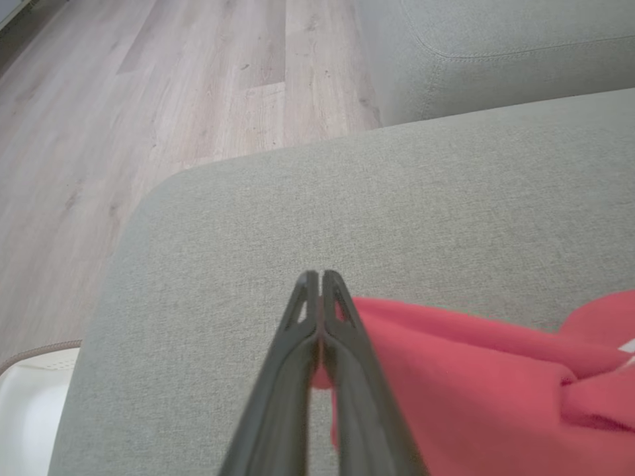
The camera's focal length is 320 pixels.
What is the distance between the camera and the surface at (331,48)?
Around 1190 mm.
Next, the distance between the surface at (121,402) and the surface at (353,86).
It comes to 1038 mm.
Give me the range from the camera to the surface at (121,402).
Roughly 238 mm.
What's the camera depth reading for the surface at (559,181)?
262 mm or so.
